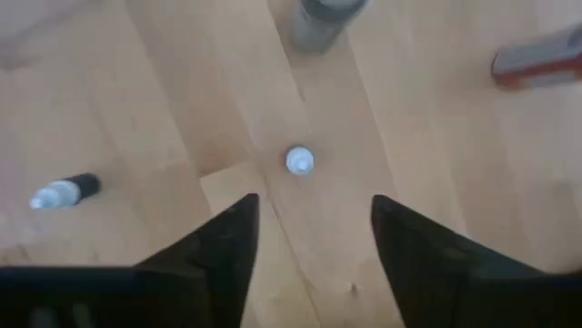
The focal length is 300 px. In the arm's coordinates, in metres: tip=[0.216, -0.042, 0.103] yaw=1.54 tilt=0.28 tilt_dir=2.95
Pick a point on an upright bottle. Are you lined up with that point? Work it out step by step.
Upright bottle: at (299, 161)
Spot straight below the gripper: (298, 178)
Error right in the image ≈ 0.000 m
Error up in the image ≈ 0.013 m
Image right, in the arm's axes = (cos(yaw), sin(yaw)) = (cos(1.54), sin(1.54)) = (0.031, 1.000)
Image up, in the arm's axes = (-sin(yaw), cos(yaw)) = (-1.000, 0.031)
Move = error right × image right + error up × image up = 0.000 × (0.031, 1.000) + 0.013 × (-1.000, 0.031) = (-0.013, 0.000) m
Target = tip + move = (0.216, -0.042) + (-0.013, 0.000) = (0.203, -0.042) m
Distance to move = √((-0.013)² + 0.000²) = 0.013 m
Lined up (within 0.02 m)? 0.013 < 0.02, so yes
